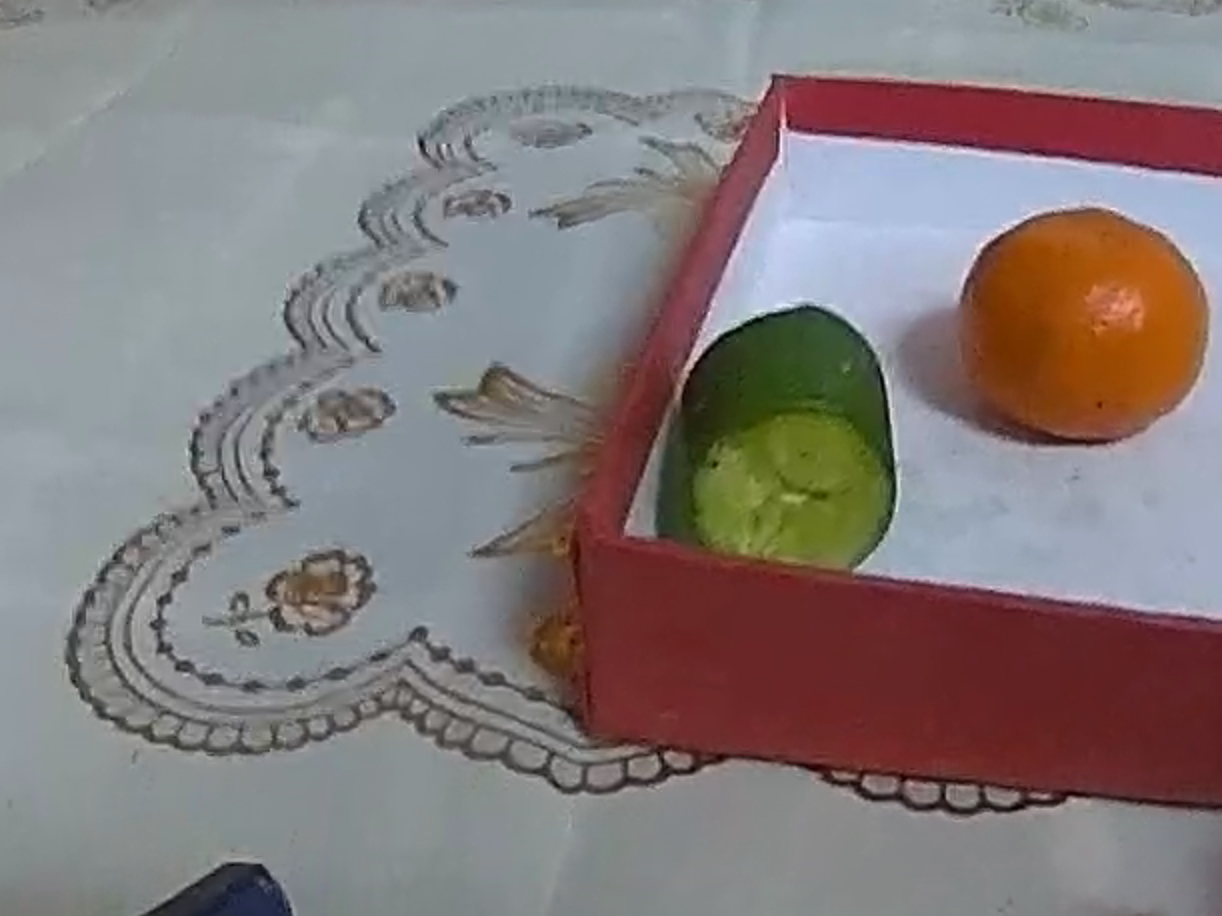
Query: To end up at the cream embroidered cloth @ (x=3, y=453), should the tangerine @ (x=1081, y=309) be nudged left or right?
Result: Left.
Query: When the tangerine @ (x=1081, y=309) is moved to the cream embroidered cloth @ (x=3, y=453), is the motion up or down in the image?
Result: Down.
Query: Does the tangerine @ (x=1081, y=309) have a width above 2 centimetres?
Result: Yes.
